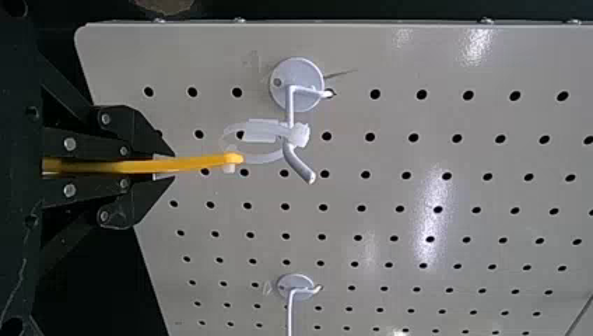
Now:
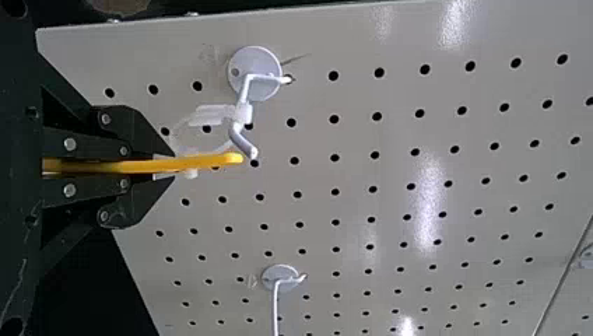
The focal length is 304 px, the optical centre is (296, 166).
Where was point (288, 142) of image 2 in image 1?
[322, 155]
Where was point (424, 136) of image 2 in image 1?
[458, 161]
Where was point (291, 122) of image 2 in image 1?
[326, 136]
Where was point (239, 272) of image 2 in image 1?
[255, 278]
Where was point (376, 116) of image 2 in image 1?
[413, 138]
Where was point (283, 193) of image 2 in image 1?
[309, 206]
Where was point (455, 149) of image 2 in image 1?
[488, 176]
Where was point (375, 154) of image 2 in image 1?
[407, 175]
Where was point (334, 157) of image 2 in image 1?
[365, 174]
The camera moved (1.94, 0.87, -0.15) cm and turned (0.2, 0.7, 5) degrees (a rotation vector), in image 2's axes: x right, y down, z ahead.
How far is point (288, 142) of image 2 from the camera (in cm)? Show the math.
Match in image 1: (322, 155)
Lens distortion: small
With the camera's turn undone = (322, 155) rotated by (-0.2, -0.7, -5) degrees = (317, 154)
Parallax in x = 317 - 288 = 29 px
Pixels from centre = 317 - 296 = 21 px
Depth = (focal length * move right - pixels from centre * move ahead) / parallax = (304 * 1.94 - 21 * (-0.15)) / 29 = (589.76 - (-3.15)) / 29 = 592.91 / 29 = 20.4 cm
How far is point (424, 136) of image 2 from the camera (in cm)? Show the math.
Match in image 1: (458, 161)
Lens distortion: small
With the camera's turn undone = (458, 161) rotated by (-0.2, -0.7, -5) degrees = (452, 148)
Parallax in x = 452 - 424 = 28 px
Pixels from centre = 452 - 296 = 156 px
Depth = (focal length * move right - pixels from centre * move ahead) / parallax = (304 * 1.94 - 156 * (-0.15)) / 28 = (589.76 - (-23.4)) / 28 = 613.16 / 28 = 21.9 cm
